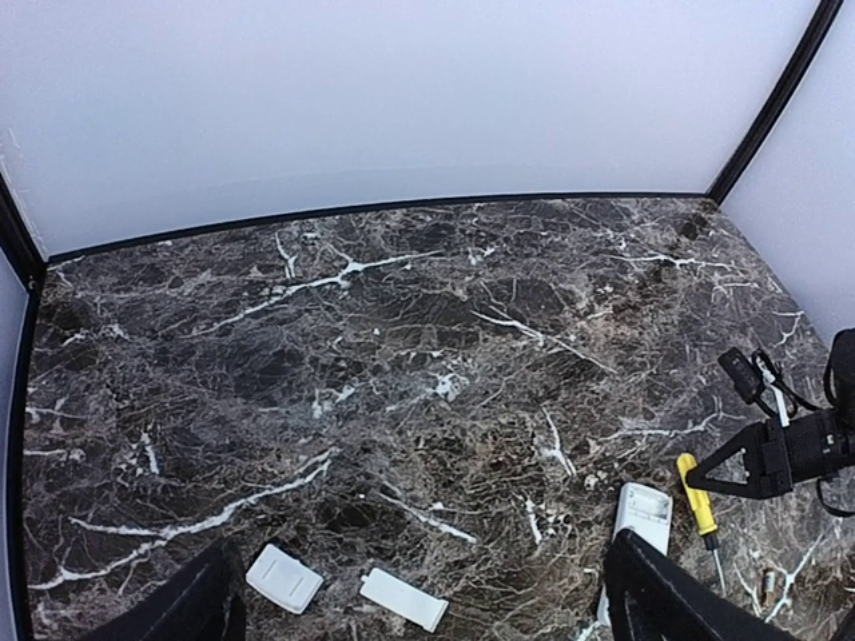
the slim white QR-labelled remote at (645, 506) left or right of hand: right
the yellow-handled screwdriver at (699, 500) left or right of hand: right
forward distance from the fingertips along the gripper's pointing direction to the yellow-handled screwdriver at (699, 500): 19.1 cm
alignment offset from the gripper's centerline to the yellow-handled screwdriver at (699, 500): right: 26.0 cm and down: 20.6 cm
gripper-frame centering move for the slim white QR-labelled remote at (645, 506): right: 20.3 cm and down: 20.8 cm
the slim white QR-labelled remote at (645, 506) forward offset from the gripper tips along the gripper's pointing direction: 19.5 cm
